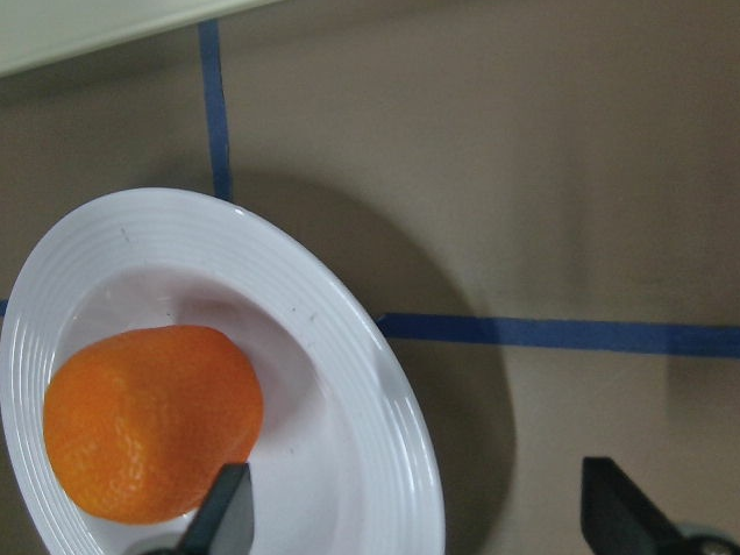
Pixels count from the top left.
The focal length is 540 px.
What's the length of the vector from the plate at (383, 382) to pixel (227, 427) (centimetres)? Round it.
6 centimetres
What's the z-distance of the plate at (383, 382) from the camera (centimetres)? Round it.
17 centimetres
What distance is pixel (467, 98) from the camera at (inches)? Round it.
7 inches
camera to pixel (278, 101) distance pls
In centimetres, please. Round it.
21 centimetres
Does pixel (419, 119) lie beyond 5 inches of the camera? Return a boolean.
True
